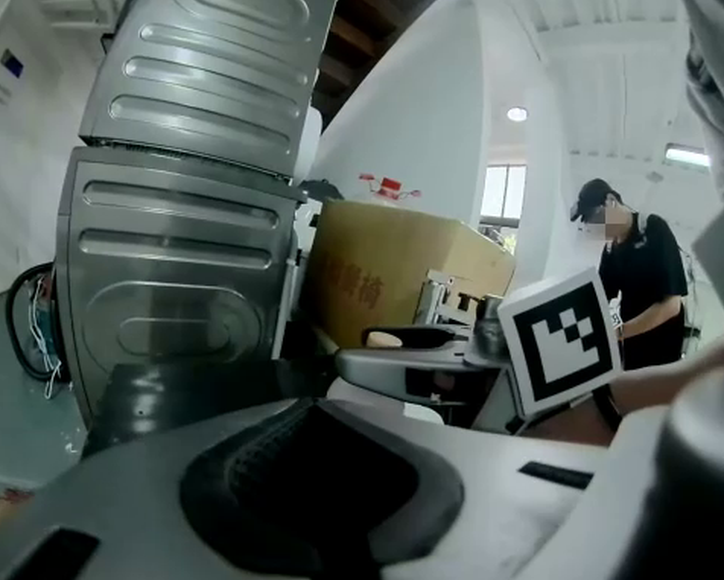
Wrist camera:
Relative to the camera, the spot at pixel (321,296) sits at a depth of eighty-two centimetres.
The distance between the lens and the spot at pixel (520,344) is twelve centimetres.
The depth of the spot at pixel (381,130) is one hundred thirty-six centimetres.
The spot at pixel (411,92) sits one hundred eighteen centimetres from the camera.
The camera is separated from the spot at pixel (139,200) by twenty-nine centimetres.
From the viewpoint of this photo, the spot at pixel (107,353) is thirty centimetres away.
